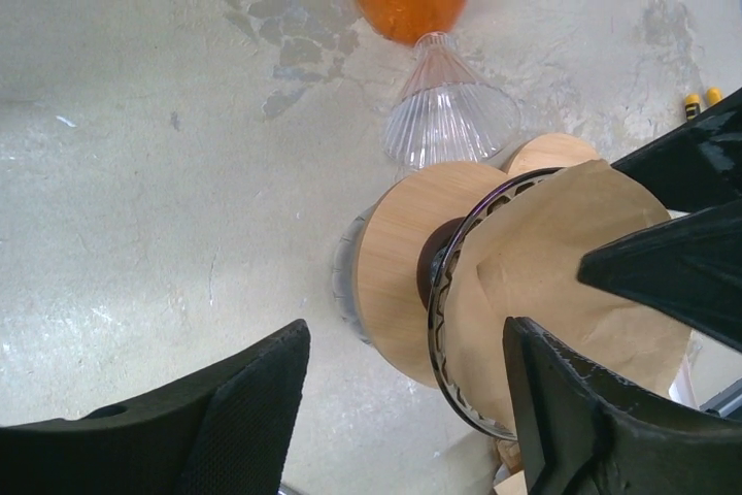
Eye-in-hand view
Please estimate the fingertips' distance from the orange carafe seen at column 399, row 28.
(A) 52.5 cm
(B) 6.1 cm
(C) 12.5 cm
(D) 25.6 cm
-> (D)
